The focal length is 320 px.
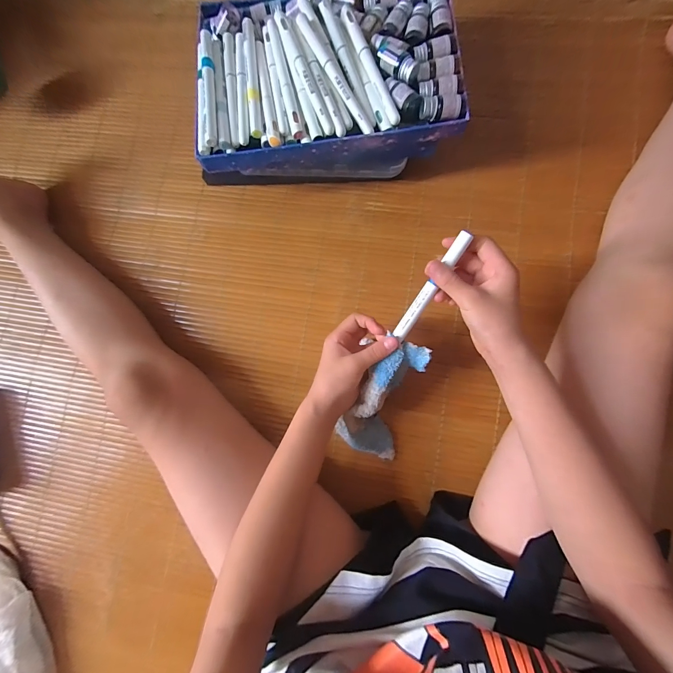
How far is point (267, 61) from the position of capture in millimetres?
340

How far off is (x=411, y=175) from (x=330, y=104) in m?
0.15

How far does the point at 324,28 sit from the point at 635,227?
36.5cm

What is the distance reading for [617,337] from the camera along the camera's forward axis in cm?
28.2

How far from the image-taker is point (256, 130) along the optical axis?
32.7cm

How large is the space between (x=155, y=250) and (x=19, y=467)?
35.2 cm

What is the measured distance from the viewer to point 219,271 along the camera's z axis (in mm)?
428

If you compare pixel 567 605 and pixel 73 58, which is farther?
pixel 73 58

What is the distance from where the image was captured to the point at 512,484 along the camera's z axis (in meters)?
0.29

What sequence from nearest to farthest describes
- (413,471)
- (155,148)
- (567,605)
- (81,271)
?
(567,605), (413,471), (81,271), (155,148)

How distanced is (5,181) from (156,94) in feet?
0.76

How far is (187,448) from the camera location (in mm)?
317

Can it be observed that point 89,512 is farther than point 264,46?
Yes

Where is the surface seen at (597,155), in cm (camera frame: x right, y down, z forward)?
(31.9, -22.1, 39.5)

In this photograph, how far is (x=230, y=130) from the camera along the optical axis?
331 millimetres

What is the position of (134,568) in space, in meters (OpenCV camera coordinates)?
(-0.246, 0.283, 0.392)

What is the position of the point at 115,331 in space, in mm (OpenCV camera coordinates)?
(-256, -5, 372)

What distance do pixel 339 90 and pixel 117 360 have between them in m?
0.36

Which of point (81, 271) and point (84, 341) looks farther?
point (81, 271)

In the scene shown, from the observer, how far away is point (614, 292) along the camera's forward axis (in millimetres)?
294

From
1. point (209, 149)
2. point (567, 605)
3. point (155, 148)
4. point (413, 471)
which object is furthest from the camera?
point (155, 148)

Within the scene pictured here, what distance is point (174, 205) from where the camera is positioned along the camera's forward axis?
444 millimetres

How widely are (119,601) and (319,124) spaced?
585mm
